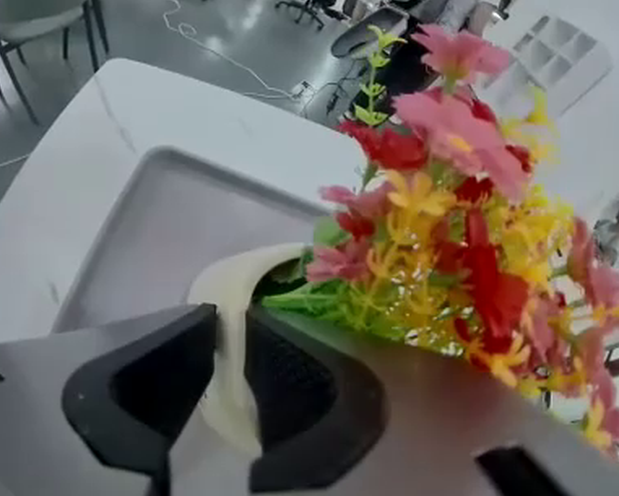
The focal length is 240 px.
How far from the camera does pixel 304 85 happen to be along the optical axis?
1723 mm

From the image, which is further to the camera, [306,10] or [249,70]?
[306,10]

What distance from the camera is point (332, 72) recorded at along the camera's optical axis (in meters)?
2.069

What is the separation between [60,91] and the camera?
25.55 inches

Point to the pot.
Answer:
[228, 317]

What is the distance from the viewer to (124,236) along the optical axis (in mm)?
170

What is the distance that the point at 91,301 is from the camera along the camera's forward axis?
14.4cm

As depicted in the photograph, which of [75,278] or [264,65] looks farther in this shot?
[264,65]

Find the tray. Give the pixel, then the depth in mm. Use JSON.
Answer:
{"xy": [147, 230], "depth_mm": 182}

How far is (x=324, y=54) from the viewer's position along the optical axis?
7.062 ft

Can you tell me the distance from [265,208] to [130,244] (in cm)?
13.9

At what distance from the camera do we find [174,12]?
1.219 metres

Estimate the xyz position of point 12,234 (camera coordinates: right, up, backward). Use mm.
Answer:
(-259, -9, -120)

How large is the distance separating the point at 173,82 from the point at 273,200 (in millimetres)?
233

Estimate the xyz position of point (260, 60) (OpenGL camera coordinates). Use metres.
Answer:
(-0.308, 1.454, -1.548)

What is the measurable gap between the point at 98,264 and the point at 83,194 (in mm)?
83

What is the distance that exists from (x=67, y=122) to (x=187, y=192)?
0.586 feet

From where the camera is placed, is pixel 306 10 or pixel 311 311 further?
pixel 306 10

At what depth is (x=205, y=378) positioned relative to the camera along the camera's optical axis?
8.8cm
